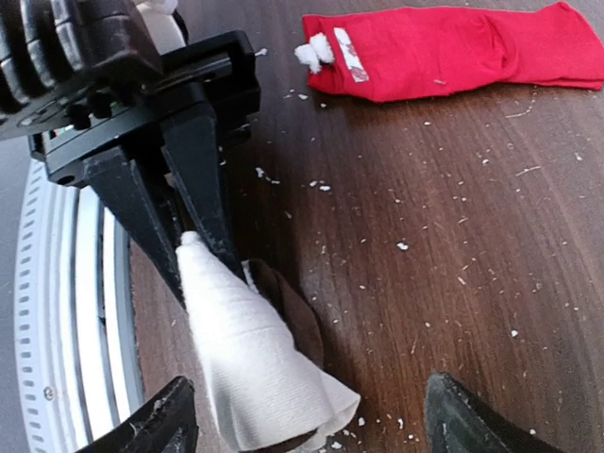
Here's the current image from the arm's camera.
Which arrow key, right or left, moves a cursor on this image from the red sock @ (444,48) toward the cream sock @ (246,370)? left
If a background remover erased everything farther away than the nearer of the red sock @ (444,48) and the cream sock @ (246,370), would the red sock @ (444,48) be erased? yes
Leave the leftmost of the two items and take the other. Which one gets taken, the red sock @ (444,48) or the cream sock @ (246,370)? the red sock
